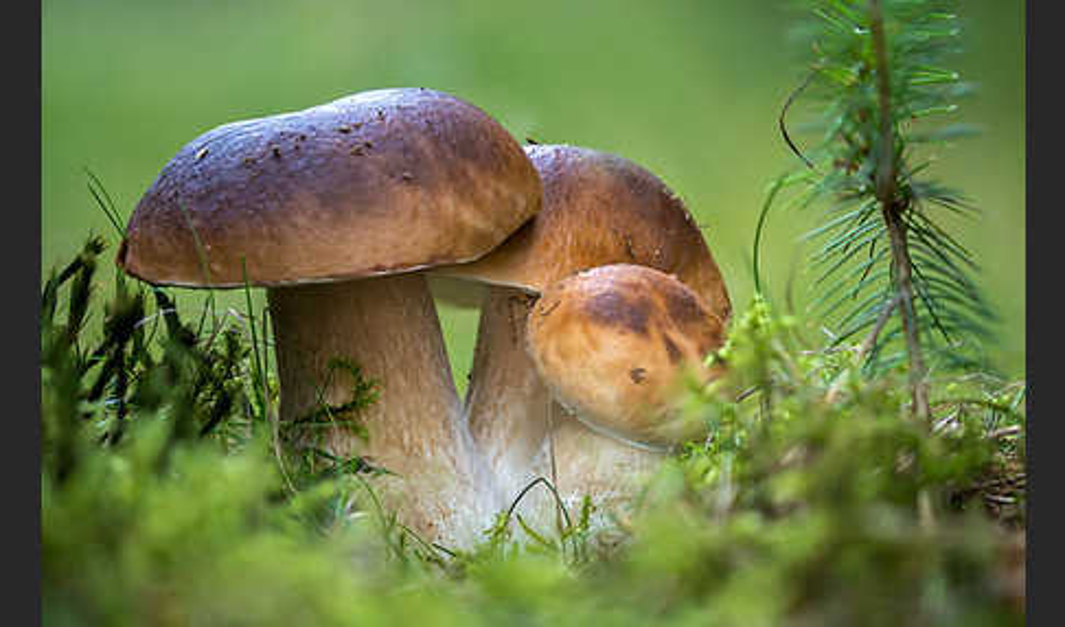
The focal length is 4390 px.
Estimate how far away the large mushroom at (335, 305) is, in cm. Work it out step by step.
Edge pixels: (421, 89), (424, 540)
True size ≈ 10.0 cm
Size in the image = √((424 - 421)² + (540 - 89)²) = 451 px
Distance = focal length × true size / size in the image = 4390 × 10.0 / 451 = 97.3 cm
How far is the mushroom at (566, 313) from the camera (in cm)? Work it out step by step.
Edge pixels: (547, 144), (547, 530)
True size ≈ 8.9 cm
Size in the image = 530 - 144 = 386 px
Distance = focal length × true size / size in the image = 4390 × 8.9 / 386 = 101.2 cm
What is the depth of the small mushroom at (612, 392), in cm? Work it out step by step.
Edge pixels: (622, 262), (621, 518)
True size ≈ 5.7 cm
Size in the image = √((622 - 621)² + (518 - 262)²) = 256 px
Distance = focal length × true size / size in the image = 4390 × 5.7 / 256 = 97.7 cm
